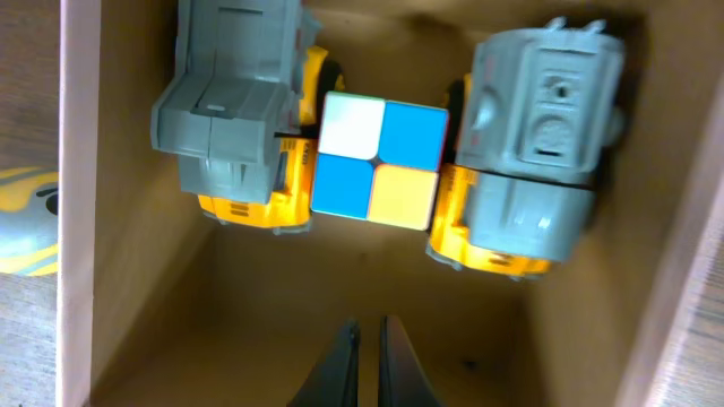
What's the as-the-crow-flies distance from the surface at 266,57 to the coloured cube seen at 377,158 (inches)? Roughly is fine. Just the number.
2
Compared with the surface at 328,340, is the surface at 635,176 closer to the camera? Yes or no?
Yes
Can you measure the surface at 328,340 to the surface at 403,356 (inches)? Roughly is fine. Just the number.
6
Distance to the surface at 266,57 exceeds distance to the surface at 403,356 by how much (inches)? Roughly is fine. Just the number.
3
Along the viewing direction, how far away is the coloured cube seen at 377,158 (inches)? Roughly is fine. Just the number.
6
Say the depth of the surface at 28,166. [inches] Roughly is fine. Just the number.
9
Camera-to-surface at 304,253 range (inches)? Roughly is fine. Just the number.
8
